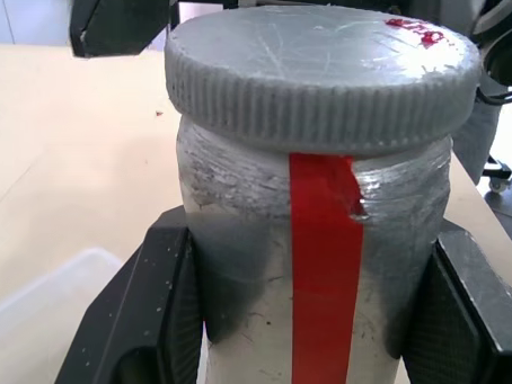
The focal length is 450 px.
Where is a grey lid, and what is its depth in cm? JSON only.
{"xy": [316, 79], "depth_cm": 5.7}
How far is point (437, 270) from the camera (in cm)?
7.1
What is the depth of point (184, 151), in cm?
6.9
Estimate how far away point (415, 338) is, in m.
0.078
